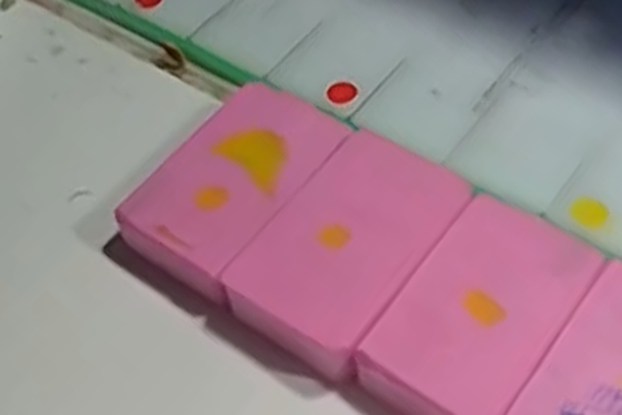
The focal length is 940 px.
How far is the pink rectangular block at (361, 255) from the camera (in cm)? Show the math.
Edges: (405, 149), (272, 339)
Real size: about 7.0 cm
Apparent size = sqrt((405 - 272)^2 + (339 - 149)^2) = 232 px
Distance = focal length * real size / apparent size = 940 * 7.0 / 232 = 28.4 cm
